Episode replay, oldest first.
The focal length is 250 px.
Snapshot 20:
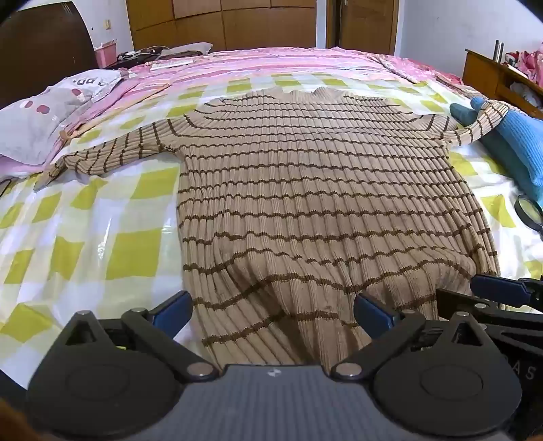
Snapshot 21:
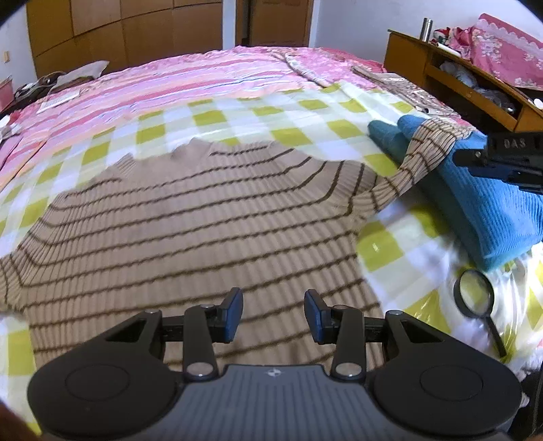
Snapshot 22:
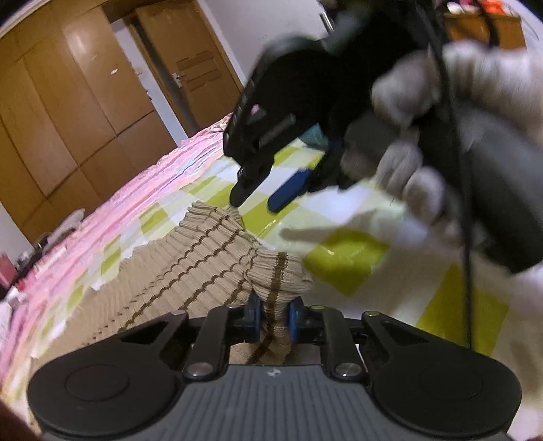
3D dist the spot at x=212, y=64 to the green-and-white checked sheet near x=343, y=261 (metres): 3.09
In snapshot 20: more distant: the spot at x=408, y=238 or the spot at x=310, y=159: spot at x=310, y=159
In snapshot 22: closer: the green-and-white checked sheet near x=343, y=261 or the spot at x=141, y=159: green-and-white checked sheet near x=343, y=261
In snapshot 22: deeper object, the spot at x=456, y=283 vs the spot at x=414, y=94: spot at x=456, y=283
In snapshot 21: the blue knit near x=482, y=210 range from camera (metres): 0.21
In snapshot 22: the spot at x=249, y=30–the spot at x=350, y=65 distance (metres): 2.92
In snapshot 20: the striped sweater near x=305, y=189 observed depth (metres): 0.25
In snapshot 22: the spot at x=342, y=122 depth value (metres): 0.12
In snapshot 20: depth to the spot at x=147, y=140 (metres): 0.33
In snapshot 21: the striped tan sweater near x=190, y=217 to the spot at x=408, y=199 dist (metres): 0.29
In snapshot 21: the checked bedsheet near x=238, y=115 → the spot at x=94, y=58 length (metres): 2.02
